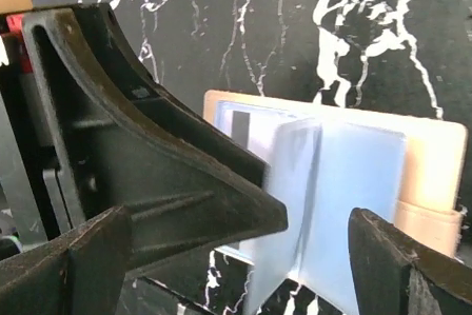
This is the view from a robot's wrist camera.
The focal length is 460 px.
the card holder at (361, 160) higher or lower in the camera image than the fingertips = higher
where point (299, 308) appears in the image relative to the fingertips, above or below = below
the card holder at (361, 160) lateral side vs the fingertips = right
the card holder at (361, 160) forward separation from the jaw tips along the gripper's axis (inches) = 2.7
